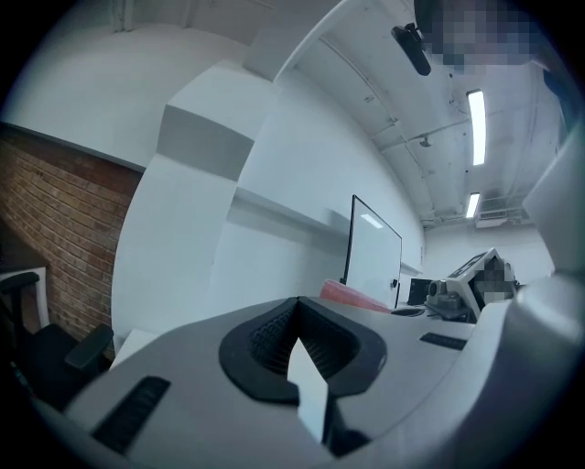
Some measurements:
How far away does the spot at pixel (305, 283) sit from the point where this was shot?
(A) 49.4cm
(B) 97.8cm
B
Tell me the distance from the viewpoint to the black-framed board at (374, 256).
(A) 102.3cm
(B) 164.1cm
A
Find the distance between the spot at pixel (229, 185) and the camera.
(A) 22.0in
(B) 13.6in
A
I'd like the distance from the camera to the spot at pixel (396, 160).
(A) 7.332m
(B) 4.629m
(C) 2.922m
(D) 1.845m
D
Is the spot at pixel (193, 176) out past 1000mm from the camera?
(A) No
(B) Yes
A
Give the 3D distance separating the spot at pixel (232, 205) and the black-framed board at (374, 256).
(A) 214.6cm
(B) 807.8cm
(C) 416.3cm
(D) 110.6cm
D
